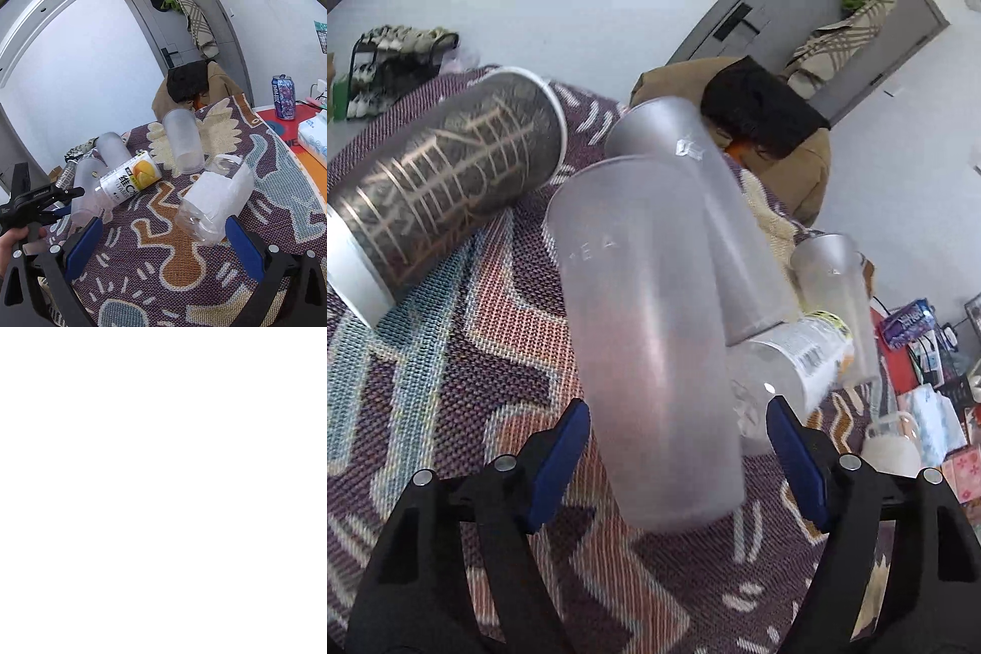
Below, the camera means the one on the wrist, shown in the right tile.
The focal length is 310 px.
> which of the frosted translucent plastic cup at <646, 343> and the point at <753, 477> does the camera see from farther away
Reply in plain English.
Between the frosted translucent plastic cup at <646, 343> and the point at <753, 477>, the one lying at greater depth is the point at <753, 477>.
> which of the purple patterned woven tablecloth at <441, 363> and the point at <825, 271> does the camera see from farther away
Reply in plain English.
Between the purple patterned woven tablecloth at <441, 363> and the point at <825, 271>, the one lying at greater depth is the point at <825, 271>.
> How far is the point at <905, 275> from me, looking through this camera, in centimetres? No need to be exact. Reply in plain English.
The depth of the point at <905, 275> is 83 cm.
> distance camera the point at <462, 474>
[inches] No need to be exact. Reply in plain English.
In this image, the depth of the point at <462, 474> is roughly 4 in.
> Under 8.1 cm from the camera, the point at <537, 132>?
No.
